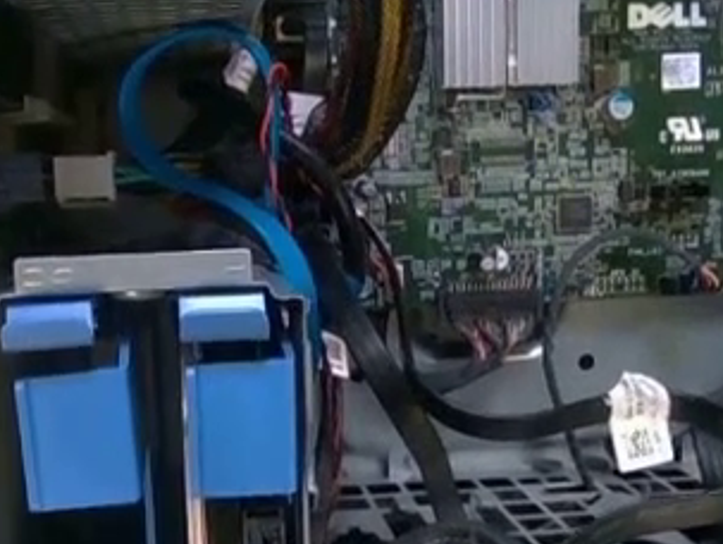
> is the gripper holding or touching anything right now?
no gripper can be seen in the photo, and nothing looks like it's being held.
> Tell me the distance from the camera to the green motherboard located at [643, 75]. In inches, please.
12.9
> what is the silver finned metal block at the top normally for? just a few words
drawing heat away from a chip
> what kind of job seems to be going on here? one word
repair
